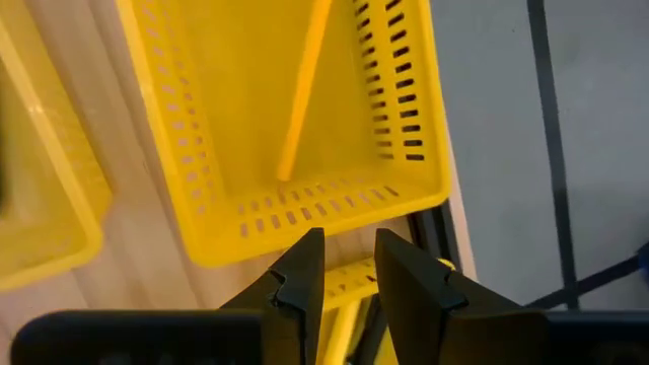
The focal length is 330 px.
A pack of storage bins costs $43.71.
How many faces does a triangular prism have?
Five faces
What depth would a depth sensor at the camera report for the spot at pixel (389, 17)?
Roughly 6.0 inches from the viewpoint.
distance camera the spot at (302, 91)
Depth: 7.0 inches.
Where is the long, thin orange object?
It is inside a yellow plastic basket.
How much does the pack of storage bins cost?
$43.71
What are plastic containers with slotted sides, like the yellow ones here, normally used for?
They are normally used for storing and organizing small items.
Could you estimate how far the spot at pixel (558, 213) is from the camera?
I'd say 50.7 inches.
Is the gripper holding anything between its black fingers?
No, the gripper does not appear to be holding anything.
